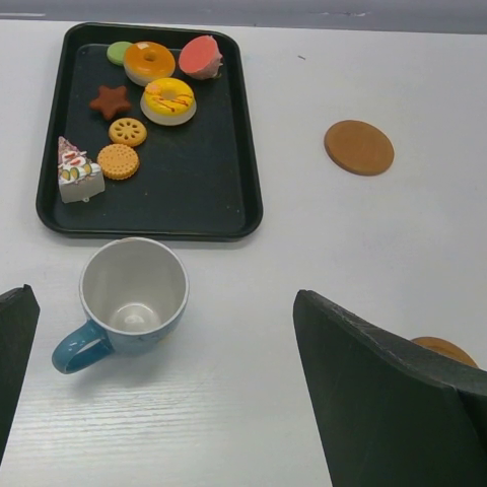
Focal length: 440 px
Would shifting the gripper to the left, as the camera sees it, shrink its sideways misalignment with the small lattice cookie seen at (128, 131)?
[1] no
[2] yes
[2]
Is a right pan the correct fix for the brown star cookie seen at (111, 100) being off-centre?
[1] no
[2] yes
[1]
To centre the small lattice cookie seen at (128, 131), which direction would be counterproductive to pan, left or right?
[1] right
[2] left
[1]
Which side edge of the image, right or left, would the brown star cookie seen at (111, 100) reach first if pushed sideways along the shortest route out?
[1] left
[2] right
[1]
